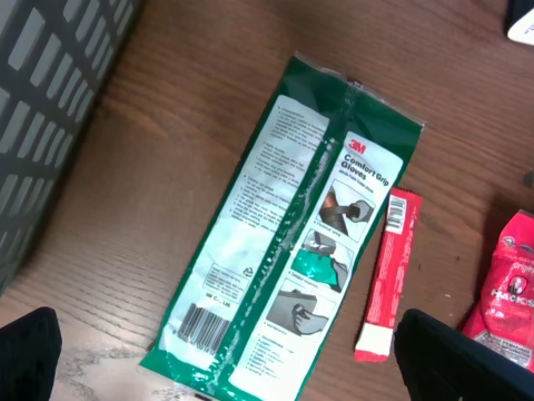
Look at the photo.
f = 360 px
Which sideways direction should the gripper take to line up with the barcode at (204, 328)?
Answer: Left
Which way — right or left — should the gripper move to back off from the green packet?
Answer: Left
